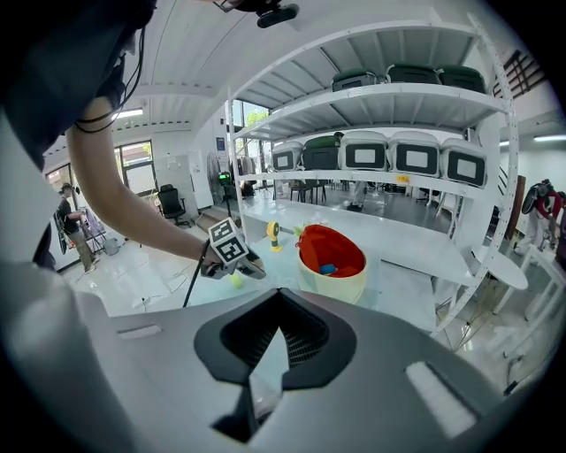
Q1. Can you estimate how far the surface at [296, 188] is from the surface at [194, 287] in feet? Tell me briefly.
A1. About 8ft, straight-line.

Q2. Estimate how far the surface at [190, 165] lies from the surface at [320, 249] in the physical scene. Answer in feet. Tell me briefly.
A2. About 14ft apart.

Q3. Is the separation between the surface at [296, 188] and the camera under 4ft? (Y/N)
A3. N

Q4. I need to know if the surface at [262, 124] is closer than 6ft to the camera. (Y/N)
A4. Y

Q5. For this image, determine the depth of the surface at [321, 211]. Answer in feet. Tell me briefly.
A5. Approximately 4ft.

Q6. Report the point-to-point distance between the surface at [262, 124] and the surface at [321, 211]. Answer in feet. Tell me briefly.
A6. ~3ft

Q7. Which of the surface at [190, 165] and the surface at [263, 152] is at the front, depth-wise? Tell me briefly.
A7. It looks like the surface at [190, 165] is nearer.

